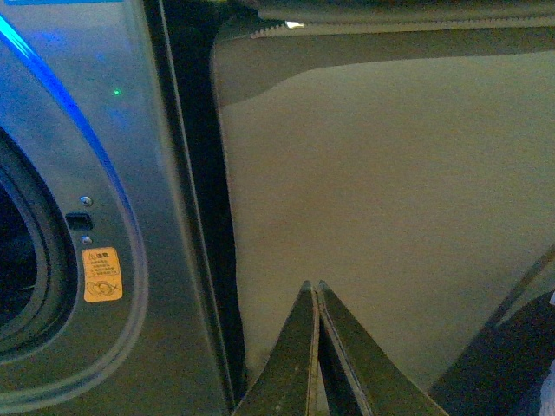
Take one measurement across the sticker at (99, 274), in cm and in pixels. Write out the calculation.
Real size ≈ 3.4 cm
Opposite edges: (85, 275), (121, 273)
Apparent size = sqrt((121 - 85)^2 + (275 - 273)^2) = 36 px
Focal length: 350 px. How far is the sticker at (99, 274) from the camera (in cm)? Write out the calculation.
Distance = focal length * real size / apparent size = 350 * 3.4 / 36 = 33.1 cm
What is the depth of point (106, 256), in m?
0.294
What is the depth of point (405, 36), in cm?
21.9
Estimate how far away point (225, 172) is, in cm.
28.5
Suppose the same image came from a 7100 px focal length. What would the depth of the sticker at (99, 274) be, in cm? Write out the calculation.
Distance = focal length * real size / apparent size = 7100 * 3.4 / 36 = 670.6 cm
